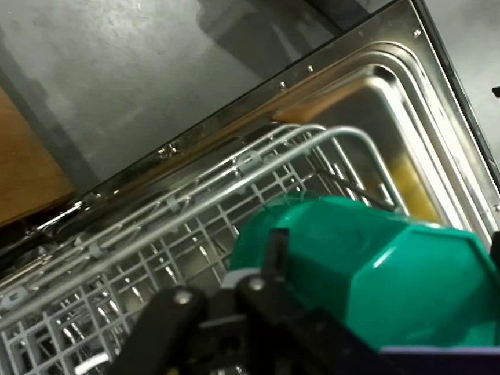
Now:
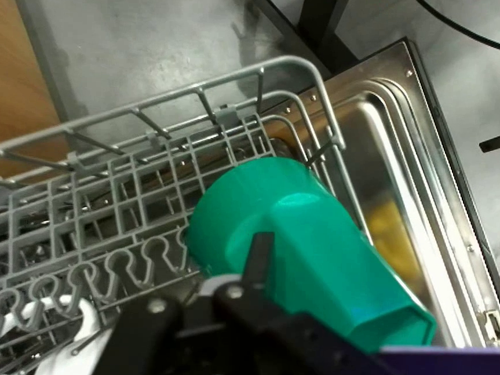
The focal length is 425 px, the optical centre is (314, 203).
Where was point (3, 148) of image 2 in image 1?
[43, 306]
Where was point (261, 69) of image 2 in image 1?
[308, 150]
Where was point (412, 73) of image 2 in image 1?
[421, 32]
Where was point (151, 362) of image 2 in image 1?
on the gripper
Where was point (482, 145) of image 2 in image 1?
[495, 90]
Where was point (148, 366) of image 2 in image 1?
on the gripper
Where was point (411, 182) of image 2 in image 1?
[433, 156]
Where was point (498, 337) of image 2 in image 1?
out of view
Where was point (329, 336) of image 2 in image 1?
on the gripper
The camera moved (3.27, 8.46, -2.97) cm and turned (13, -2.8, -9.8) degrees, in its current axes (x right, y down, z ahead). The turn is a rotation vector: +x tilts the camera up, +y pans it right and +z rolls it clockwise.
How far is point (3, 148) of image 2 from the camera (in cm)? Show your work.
Match in image 1: (43, 306)
Lens distortion: small
Corrected for the turn = (43, 306) rotated by (-13, 2.8, 9.8) degrees = (31, 360)
Shift in y = 360 - 148 = 212 px
Pixels from centre = 360 - 203 = 157 px
Depth = (focal length × move down - pixels from centre × move ahead) / shift = (425 × 8.46 - 157 × (-2.97)) / 212 = (3595.5 - (-466.29)) / 212 = 4061.79 / 212 = 19.2 cm
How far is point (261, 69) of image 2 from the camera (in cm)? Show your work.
Match in image 1: (308, 150)
Lens distortion: small
Corrected for the turn = (308, 150) rotated by (-13, 2.8, 9.8) degrees = (330, 248)
Shift in y = 248 - 69 = 179 px
Pixels from centre = 248 - 203 = 45 px
Depth = (focal length × move down - pixels from centre × move ahead) / shift = (425 × 8.46 - 45 × (-2.97)) / 179 = (3595.5 - (-133.65)) / 179 = 3729.15 / 179 = 20.8 cm
